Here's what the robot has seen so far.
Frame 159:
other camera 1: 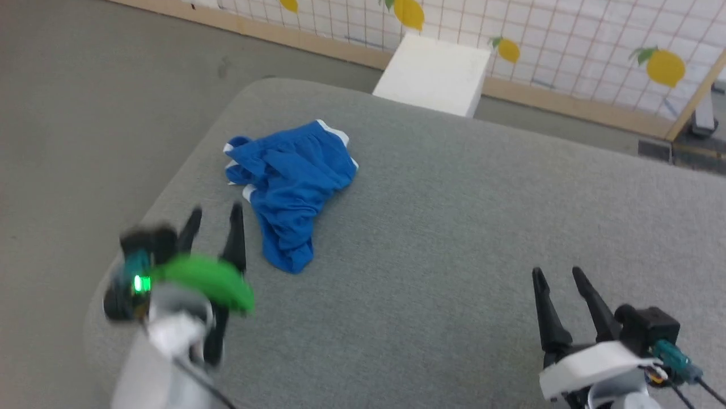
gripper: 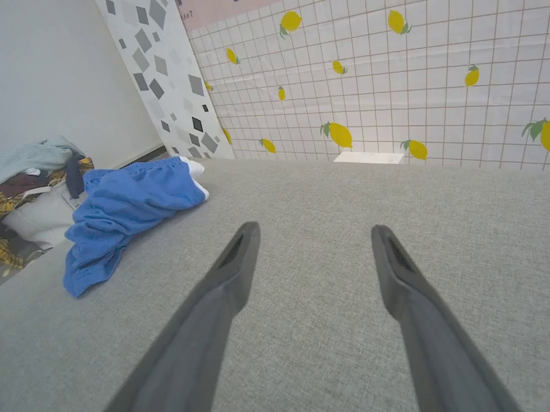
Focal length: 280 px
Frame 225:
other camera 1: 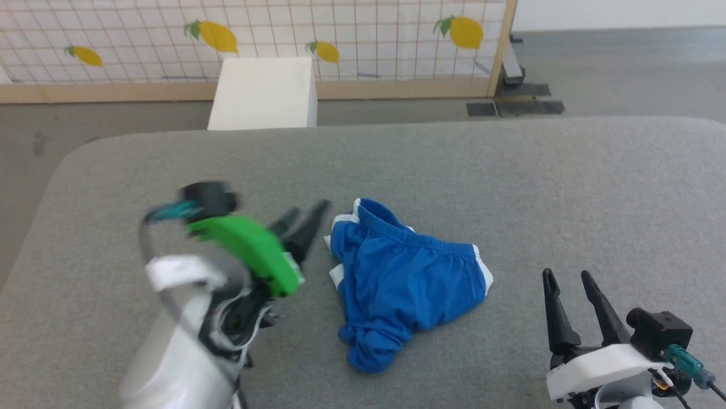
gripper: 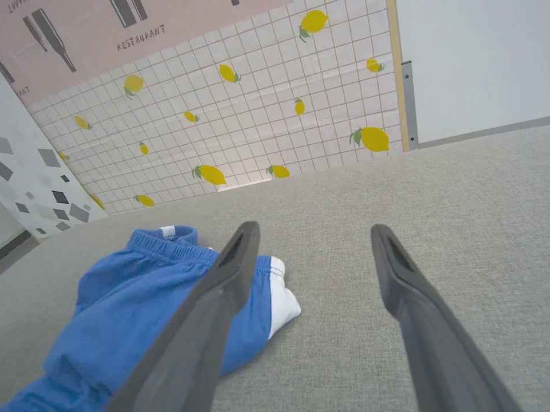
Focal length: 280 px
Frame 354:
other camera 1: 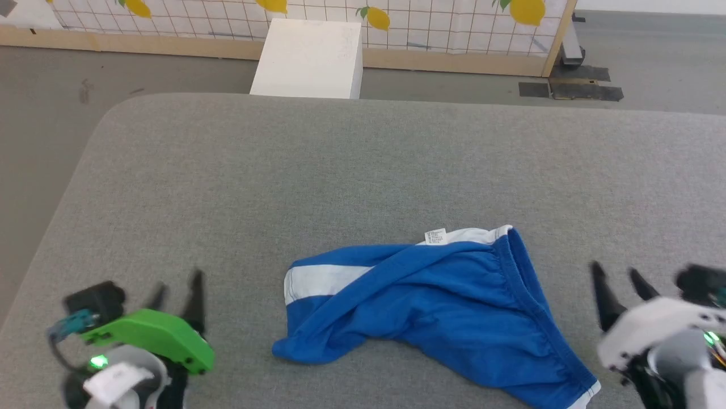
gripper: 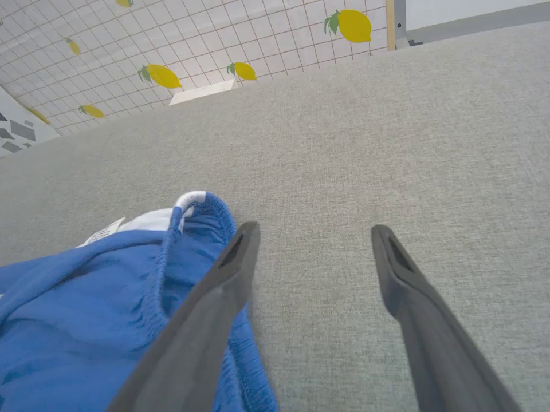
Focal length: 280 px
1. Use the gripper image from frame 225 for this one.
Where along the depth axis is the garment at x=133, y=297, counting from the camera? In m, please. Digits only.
0.20
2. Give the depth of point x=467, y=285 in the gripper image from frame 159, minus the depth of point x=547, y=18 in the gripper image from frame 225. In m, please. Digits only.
-0.53
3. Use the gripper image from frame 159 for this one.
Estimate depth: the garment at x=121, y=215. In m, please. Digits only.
0.35
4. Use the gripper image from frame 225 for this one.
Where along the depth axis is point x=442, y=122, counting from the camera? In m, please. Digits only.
0.94
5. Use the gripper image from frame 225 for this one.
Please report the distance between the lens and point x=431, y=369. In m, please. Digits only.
0.06
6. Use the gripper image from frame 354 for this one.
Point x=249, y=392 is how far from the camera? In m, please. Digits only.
0.14
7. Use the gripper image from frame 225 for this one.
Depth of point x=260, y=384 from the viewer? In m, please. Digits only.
0.18
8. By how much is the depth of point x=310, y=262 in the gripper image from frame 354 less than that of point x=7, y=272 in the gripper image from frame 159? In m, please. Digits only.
1.07
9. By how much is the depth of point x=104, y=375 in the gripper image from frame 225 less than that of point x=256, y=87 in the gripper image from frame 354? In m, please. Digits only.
0.18
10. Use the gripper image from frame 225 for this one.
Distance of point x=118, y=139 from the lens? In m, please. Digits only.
1.07
